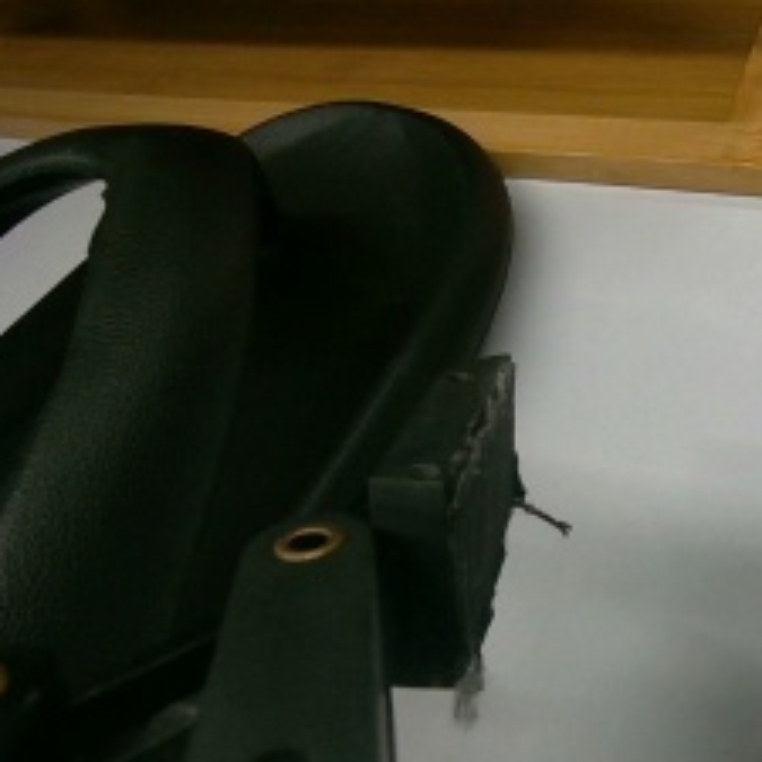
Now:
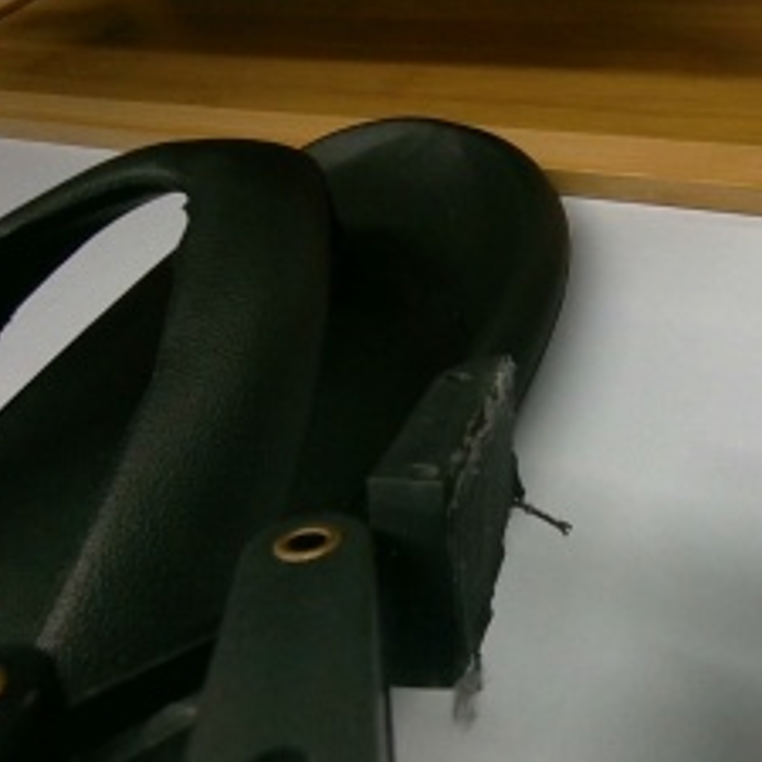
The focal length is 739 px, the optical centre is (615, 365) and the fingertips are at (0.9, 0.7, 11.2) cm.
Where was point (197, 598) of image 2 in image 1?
[114, 593]
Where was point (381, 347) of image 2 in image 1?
[320, 334]
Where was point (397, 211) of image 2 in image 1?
[338, 196]
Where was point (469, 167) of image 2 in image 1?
[411, 151]
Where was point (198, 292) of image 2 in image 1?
[111, 280]
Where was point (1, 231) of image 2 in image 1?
out of view
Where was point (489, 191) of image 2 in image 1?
[432, 175]
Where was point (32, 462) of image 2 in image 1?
out of view
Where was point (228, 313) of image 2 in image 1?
[145, 300]
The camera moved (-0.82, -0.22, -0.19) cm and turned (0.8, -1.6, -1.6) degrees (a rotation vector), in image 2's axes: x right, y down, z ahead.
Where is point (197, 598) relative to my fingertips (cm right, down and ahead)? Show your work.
Same point in image 1: (114, 593)
Lens distortion: small
Corrected for the turn = (114, 593) rotated by (-0.8, 1.6, 1.6) degrees = (135, 586)
Disparity in x = 135 - 197 = -62 px
Pixels from centre = 135 - 615 = -480 px
Depth = (focal length * move right - pixels from centre * move ahead) / disparity = (739 * (-0.82) - (-480) * (-0.19)) / (-62) = (-605.98 - 91.2) / (-62) = -697.18 / (-62) = 11.2 cm
Right of the camera = (x - centre x) * depth / focal length = (197 - 615) * 11.2 / 739 = -6.3 cm
Down from the camera = (y - centre y) * depth / focal length = (598 - 365) * 11.2 / 739 = 3.5 cm
Offset = (right, down, depth) - fingertips = (-6.3, 3.5, 11.2) - (0.9, 0.7, 11.2) = (-7.2, 2.8, 0.0) cm
Between the fingers? no
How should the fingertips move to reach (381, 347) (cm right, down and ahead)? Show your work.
Same point in image 1: (320, 334)
Lens distortion: small
Corrected for the turn = (320, 334) rotated by (-0.8, 1.6, 1.6) degrees = (345, 337)
Disparity in x = 345 - 381 = -36 px
Pixels from centre = 345 - 615 = -270 px
Depth = (focal length * move right - pixels from centre * move ahead) / disparity = (739 * (-0.82) - (-270) * (-0.19)) / (-36) = (-605.98 - 51.3) / (-36) = -657.28 / (-36) = 18.3 cm
Right of the camera = (x - centre x) * depth / focal length = (381 - 615) * 18.3 / 739 = -5.8 cm
Down from the camera = (y - centre y) * depth / focal length = (347 - 365) * 18.3 / 739 = -0.4 cm
Offset = (right, down, depth) - fingertips = (-5.8, -0.4, 18.3) - (0.9, 0.7, 11.2) = (-6.7, -1.1, 7.1) cm
Between the fingers? no
